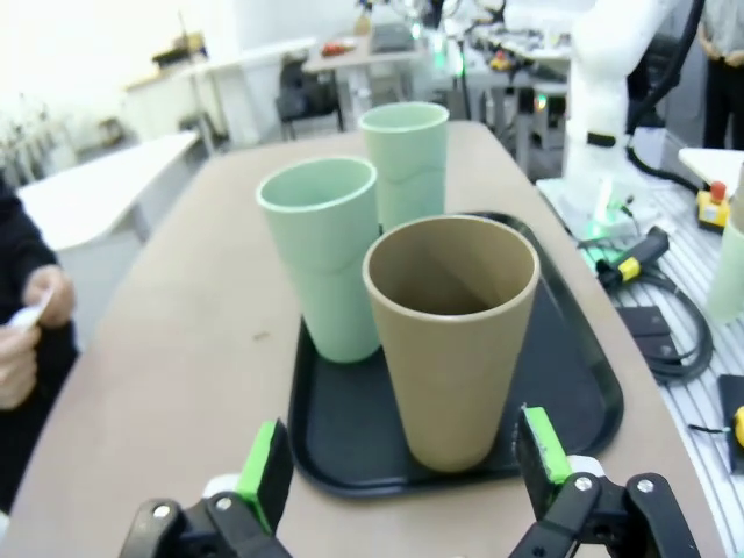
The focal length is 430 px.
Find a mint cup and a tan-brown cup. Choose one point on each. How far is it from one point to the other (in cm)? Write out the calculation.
Mint cup: pixel (323, 241), depth ≈ 28.2 cm
Tan-brown cup: pixel (450, 279), depth ≈ 25.8 cm
Gap in the image plane ≈ 8.4 cm
Depth gap = 28.2 − 25.8 = 2.4 cm
Straight-line distance = √(gap in the image plane² + depth gap²) = √(8.4² + 2.4²) = 8.7 cm
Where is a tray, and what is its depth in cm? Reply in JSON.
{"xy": [347, 442], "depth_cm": 30.9}
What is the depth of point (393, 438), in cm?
30.8
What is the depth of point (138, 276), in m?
0.539
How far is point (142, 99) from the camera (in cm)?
341.6
